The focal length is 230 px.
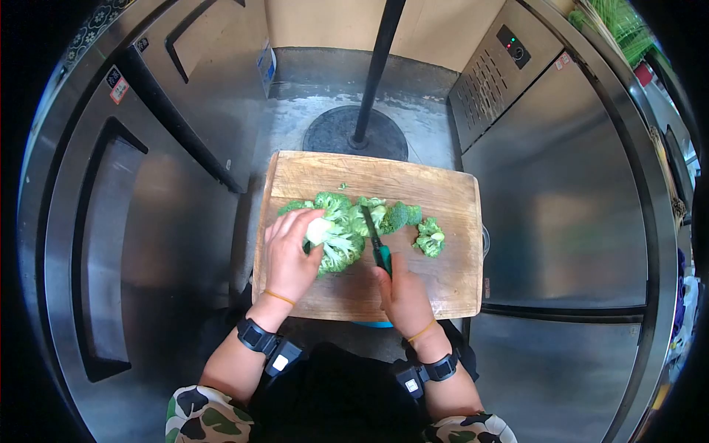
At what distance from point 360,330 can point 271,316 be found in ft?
1.928

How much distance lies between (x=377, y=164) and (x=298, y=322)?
0.586 meters

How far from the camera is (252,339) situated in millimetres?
240

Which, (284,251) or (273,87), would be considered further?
(273,87)

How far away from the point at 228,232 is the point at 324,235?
0.397m

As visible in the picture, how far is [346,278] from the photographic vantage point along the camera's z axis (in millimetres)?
423

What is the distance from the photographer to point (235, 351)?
0.740ft

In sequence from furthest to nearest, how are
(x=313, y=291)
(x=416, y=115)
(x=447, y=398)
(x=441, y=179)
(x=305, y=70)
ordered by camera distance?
(x=416, y=115), (x=305, y=70), (x=441, y=179), (x=313, y=291), (x=447, y=398)

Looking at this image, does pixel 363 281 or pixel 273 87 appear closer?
pixel 363 281

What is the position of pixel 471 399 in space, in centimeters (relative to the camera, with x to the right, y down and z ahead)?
(16.0, 25.6, 23.5)

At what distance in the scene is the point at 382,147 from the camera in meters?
0.839

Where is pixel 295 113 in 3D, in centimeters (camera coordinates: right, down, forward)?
(-30.0, -49.7, 87.6)

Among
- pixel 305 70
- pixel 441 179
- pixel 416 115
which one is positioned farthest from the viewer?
pixel 416 115

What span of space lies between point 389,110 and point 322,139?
37.2cm

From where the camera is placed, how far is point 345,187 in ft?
1.488

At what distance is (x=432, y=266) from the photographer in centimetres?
44.8

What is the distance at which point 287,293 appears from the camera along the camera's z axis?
0.880 feet

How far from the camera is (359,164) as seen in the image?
468mm

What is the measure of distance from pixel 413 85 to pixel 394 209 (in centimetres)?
79.8

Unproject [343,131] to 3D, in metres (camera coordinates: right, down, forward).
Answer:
(-0.082, -0.374, 0.835)

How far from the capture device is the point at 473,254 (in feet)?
1.547

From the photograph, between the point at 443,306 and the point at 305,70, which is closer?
the point at 443,306

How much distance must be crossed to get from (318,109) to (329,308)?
0.853m
